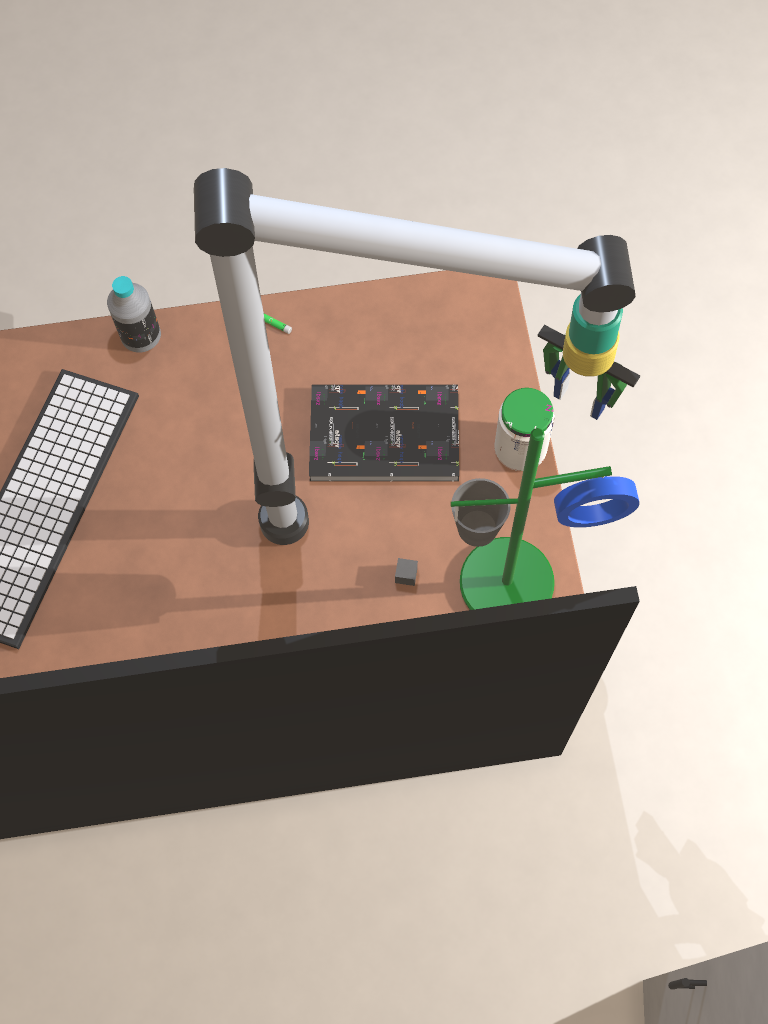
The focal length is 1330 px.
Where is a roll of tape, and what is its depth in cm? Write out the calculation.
Position in the image: (594, 492)
Edges: (556, 509), (637, 493)
Size in the image = √((637 - 556)² + (509 - 493)²) = 83 px
Actual size ≈ 10.1 cm
Depth = focal length × actual size / size in the image = 1330 × 10.1 / 83 = 161.8 cm
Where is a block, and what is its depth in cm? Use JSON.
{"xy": [406, 571], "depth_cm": 192.8}
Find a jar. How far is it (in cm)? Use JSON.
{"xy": [519, 425], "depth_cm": 189.9}
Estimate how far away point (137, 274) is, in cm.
288.4
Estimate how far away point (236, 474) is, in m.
2.022
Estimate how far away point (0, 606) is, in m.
1.932
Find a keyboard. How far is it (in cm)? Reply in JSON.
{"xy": [53, 490], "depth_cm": 199.9}
